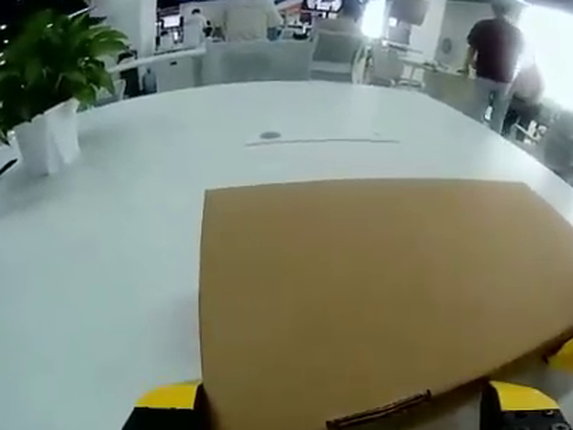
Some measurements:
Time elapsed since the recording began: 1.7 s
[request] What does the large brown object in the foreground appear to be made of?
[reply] It appears to be made of cardboard.
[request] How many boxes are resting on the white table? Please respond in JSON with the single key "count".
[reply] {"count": 1}
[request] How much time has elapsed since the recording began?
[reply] 1.7 seconds
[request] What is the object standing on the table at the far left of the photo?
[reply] A green potted plant
[request] Would you say the spot at pixel (x=412, y=146) sits under 40 cm away from the camera?
[reply] no
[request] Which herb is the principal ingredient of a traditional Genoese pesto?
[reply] Basil
